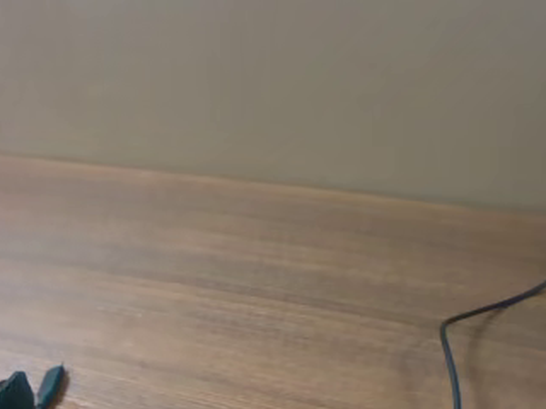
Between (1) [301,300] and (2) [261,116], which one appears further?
(2) [261,116]

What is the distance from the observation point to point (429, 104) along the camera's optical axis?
1.884ft

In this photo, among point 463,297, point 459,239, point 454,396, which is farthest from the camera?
point 459,239

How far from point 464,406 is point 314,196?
1.074 ft

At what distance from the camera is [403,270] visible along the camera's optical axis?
48.1 centimetres

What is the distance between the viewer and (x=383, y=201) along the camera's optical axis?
0.61 meters

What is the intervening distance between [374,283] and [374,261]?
0.04 metres

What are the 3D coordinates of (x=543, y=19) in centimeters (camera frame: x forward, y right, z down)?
(50.7, 25.5, -17.4)

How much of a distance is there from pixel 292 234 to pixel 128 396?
24.0cm

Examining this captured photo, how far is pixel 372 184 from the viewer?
0.63 m

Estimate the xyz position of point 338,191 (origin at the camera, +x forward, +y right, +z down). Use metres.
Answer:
(0.639, 0.077, -0.015)

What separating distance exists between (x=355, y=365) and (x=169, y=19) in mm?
439

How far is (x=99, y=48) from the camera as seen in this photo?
0.67 m

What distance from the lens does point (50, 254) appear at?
0.53m

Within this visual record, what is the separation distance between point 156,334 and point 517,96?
0.41 metres

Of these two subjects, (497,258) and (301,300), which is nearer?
(301,300)

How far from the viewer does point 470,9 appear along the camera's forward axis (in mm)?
523

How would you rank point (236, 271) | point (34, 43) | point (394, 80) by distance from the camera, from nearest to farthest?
point (236, 271) → point (394, 80) → point (34, 43)

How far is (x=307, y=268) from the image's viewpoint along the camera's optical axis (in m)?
0.49

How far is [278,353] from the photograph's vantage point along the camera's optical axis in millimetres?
387

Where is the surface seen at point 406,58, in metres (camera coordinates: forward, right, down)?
(0.562, 0.138, -0.150)

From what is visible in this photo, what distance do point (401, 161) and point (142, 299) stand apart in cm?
32.0

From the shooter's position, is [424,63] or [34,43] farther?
[34,43]
